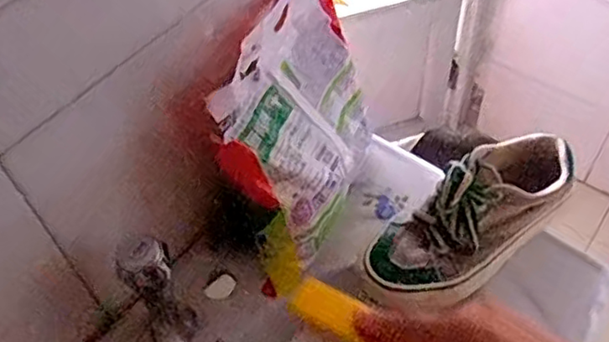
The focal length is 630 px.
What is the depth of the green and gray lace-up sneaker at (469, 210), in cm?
58.4
